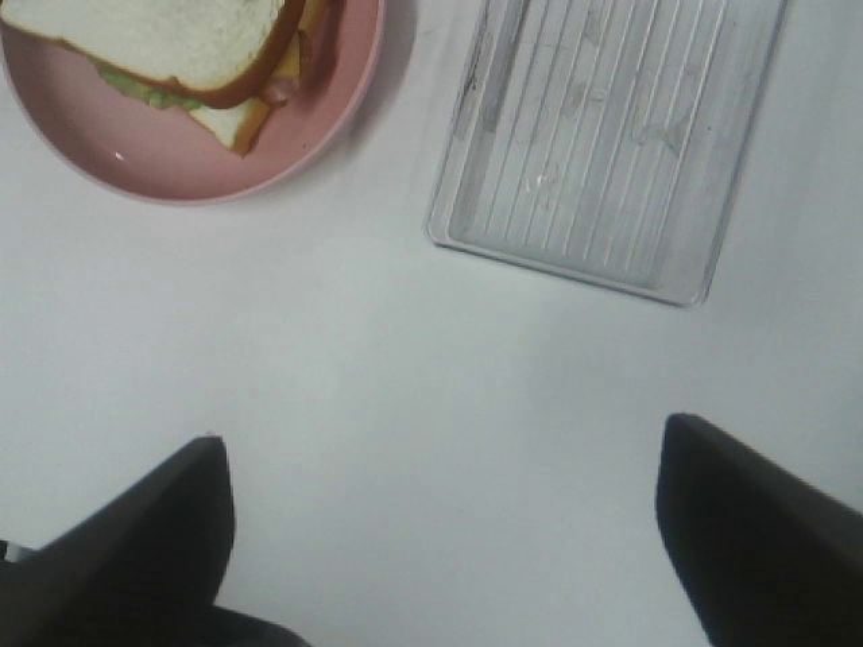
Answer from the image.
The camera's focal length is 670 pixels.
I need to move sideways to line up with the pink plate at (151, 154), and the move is 144 millimeters left.
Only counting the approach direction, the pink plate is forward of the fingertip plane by 267 millimeters.
